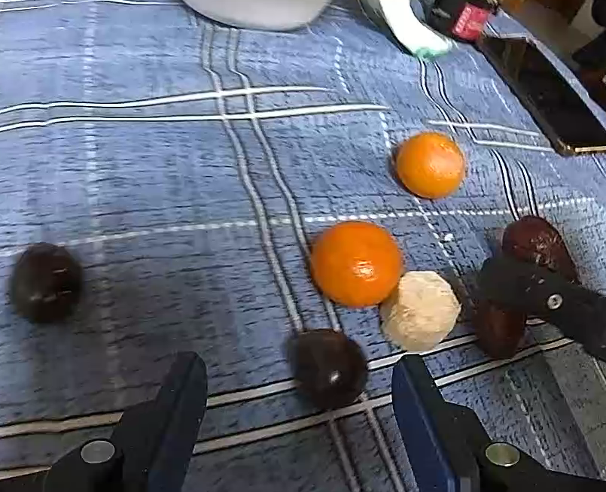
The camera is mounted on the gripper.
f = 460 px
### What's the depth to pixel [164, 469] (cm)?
7.6

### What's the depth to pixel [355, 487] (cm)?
14.0

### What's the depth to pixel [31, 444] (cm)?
11.4

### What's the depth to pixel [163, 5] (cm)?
27.7

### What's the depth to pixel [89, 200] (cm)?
17.1

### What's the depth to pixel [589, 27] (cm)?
358.8

